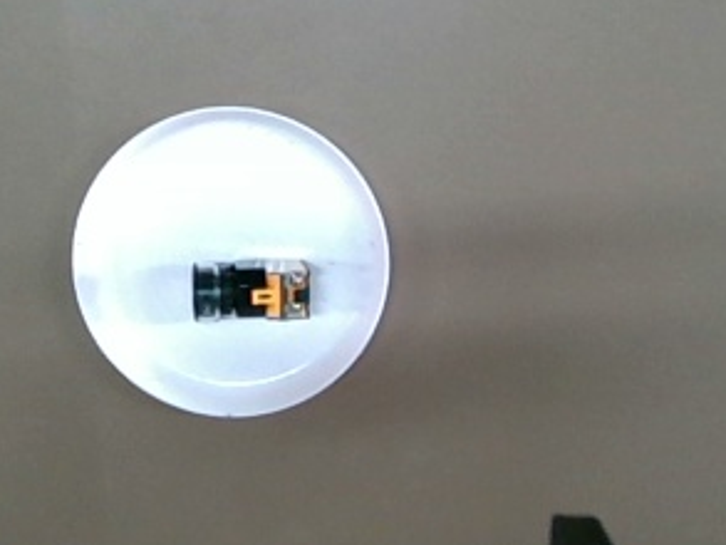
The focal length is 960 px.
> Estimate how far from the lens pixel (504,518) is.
61.9 centimeters
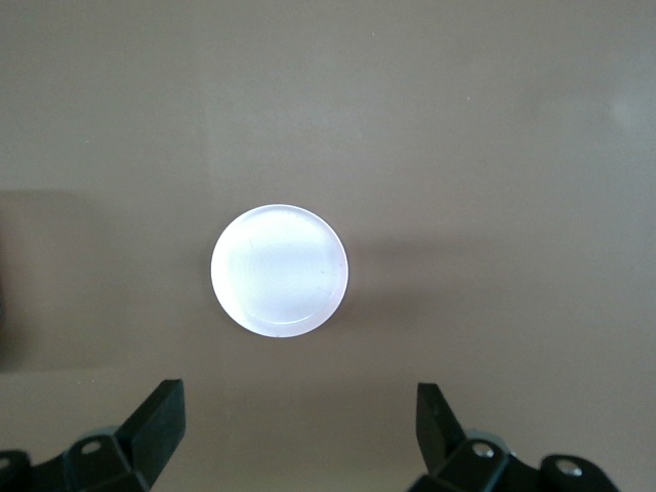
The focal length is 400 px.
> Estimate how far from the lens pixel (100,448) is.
10.6 centimeters
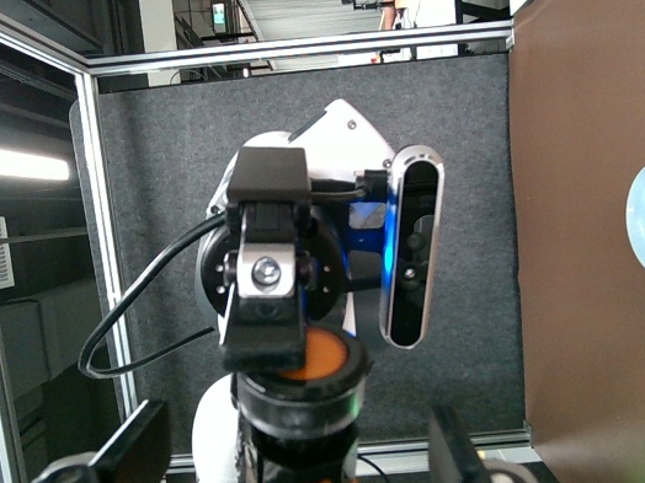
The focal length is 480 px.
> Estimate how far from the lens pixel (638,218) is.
75.8 centimeters
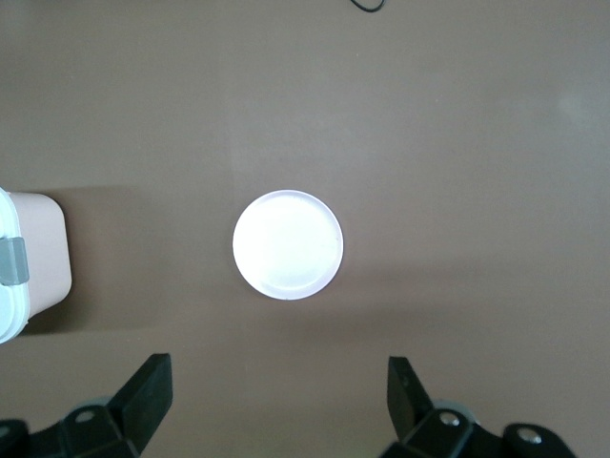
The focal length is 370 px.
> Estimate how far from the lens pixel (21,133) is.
64.2 centimeters
